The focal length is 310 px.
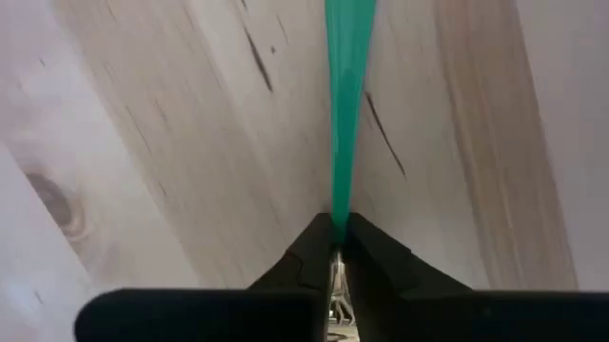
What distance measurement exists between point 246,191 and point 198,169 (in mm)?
17

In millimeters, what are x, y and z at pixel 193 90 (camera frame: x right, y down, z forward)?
(-34, -25, 92)

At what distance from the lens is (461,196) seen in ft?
0.30

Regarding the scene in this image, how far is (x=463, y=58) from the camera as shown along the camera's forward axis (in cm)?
8.1

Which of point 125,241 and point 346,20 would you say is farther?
point 125,241

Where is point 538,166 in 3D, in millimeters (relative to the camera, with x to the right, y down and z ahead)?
(66, -2, 87)

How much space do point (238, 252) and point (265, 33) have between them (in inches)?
2.78

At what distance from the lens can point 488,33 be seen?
3.10 inches

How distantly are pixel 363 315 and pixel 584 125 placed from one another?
7.8 cm

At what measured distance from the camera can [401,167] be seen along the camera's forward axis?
0.09 meters

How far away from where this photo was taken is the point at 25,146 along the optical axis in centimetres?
10.4

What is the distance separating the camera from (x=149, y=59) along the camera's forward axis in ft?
0.30

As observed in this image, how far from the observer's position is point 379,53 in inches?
3.28

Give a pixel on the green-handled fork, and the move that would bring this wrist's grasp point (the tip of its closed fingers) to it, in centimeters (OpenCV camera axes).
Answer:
[343,104], offset (0.0, -3.8, -2.1)

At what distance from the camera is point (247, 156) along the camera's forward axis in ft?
0.32

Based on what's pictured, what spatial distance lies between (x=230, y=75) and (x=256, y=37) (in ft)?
0.04

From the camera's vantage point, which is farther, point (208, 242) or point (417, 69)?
point (208, 242)
